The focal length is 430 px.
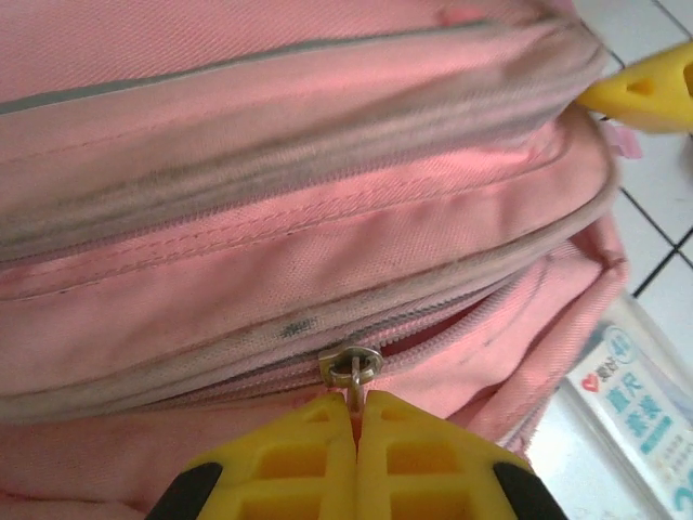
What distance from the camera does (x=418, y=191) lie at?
11.7 cm

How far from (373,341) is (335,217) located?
1.31 inches

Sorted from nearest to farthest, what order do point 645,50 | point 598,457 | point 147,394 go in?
point 147,394
point 598,457
point 645,50

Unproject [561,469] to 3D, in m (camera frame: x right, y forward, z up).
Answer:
(0.113, 0.221, -0.108)

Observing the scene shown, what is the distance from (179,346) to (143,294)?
0.054 ft

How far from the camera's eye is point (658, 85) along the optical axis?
11.9cm

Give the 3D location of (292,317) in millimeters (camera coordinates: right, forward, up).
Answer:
(-12, 99, -13)

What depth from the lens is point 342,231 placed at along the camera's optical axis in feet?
0.362

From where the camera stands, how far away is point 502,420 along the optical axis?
129 mm

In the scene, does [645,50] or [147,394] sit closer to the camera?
[147,394]

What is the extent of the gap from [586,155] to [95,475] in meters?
0.167

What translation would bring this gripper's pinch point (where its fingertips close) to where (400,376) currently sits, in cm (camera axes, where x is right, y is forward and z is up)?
(1.3, 1.8, 0.4)

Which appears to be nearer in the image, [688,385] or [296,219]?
[296,219]

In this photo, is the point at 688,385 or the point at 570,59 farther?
the point at 688,385

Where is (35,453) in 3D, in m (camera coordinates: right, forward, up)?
(-0.077, 0.106, -0.048)

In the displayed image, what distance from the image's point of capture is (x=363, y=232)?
4.32 inches

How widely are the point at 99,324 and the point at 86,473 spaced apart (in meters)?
0.039

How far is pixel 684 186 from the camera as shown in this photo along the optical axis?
0.314m

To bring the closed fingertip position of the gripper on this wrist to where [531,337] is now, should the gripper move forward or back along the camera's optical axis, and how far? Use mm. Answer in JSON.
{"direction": "forward", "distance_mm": 46}

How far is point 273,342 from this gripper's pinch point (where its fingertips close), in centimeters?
2.4

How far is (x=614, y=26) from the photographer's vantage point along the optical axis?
0.361 metres

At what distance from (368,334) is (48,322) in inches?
3.00

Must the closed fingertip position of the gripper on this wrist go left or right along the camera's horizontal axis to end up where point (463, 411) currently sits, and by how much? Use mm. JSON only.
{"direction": "right", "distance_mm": 35}

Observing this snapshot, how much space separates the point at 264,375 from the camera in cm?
10.6

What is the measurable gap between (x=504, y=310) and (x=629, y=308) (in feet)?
0.625

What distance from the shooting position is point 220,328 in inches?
3.90

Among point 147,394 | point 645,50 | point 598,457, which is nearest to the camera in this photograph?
point 147,394
